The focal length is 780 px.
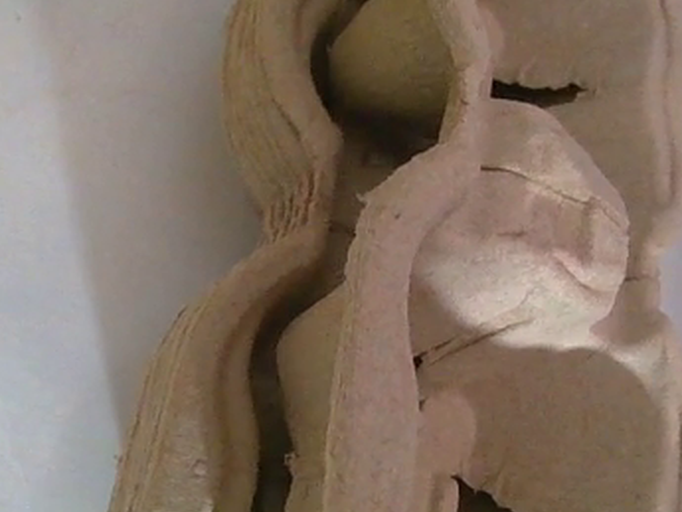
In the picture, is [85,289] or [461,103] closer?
[461,103]

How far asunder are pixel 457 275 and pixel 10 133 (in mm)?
122

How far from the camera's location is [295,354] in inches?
5.23

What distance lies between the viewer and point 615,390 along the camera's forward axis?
0.495ft

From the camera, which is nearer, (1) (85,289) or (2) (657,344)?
(2) (657,344)

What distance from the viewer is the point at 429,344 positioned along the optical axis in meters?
0.142

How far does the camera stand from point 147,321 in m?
0.193

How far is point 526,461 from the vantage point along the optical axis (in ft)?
0.511

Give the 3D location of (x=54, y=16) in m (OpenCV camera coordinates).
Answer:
(-0.075, -0.062, 0.206)

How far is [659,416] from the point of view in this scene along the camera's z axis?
0.474ft

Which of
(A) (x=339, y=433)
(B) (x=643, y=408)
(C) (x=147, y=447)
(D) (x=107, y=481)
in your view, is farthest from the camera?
(D) (x=107, y=481)

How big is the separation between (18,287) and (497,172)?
115mm

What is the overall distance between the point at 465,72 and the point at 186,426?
72 millimetres

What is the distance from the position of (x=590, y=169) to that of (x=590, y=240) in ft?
0.045

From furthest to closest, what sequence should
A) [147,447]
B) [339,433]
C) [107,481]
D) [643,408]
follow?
[107,481], [643,408], [147,447], [339,433]

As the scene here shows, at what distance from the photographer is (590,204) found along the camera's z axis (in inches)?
5.55

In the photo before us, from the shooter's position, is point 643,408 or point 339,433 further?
point 643,408

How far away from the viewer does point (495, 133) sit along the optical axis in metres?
0.137

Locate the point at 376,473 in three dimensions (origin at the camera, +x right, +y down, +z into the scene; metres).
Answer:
(0.004, 0.025, 0.088)

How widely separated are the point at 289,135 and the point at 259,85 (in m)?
0.013

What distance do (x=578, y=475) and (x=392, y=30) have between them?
9.2 cm

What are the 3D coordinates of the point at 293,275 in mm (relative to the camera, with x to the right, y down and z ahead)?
(-9, 4, 143)

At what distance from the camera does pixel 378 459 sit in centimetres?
8.9
